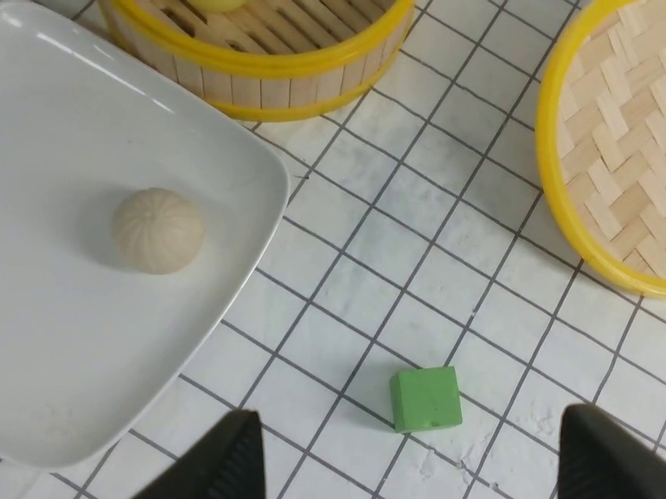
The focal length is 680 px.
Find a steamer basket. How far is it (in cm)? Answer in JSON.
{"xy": [279, 58], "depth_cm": 41.3}
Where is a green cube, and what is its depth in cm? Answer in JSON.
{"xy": [425, 395], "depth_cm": 39.1}
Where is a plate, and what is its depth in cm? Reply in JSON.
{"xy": [42, 338], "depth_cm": 39.9}
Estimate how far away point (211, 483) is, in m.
0.092
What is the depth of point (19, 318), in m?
0.401
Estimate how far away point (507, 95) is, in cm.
51.1
